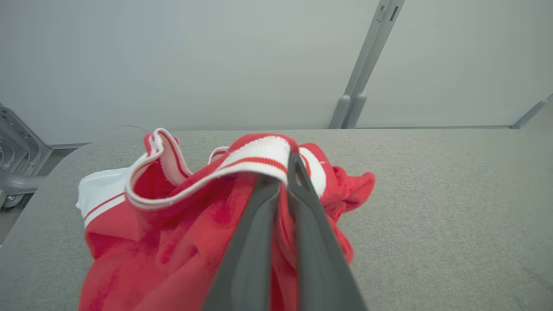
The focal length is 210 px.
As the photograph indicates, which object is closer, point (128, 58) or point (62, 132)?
point (128, 58)

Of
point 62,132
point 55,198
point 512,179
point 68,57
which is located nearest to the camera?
point 55,198

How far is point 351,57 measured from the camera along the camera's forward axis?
519 millimetres

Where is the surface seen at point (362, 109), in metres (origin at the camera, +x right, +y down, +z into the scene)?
(0.264, -0.130, 0.657)

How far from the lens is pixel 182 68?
1.605ft

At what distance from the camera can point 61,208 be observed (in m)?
0.229

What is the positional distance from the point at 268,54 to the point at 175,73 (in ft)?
0.740

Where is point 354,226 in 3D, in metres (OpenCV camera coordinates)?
(0.087, 0.085, 0.242)

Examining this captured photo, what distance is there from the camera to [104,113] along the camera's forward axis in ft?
1.772

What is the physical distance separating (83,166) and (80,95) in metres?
0.348

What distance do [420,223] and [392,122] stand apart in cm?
54.2

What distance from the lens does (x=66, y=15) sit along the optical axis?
36.2 cm

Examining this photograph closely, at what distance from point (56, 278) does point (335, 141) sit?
0.361m

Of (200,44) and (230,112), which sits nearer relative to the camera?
(200,44)

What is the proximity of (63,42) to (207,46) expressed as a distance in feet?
0.935

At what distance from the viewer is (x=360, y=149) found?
1.055 ft

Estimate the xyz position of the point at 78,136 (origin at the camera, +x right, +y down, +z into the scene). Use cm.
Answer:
(-56.2, -4.4, 57.5)

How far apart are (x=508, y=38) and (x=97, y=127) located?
112.9 cm

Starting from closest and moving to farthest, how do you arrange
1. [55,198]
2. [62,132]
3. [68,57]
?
[55,198]
[68,57]
[62,132]

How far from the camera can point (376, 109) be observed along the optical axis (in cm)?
66.4

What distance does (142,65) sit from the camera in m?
0.467

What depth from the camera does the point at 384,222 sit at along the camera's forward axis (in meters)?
0.247

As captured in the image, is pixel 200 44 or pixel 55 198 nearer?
pixel 55 198
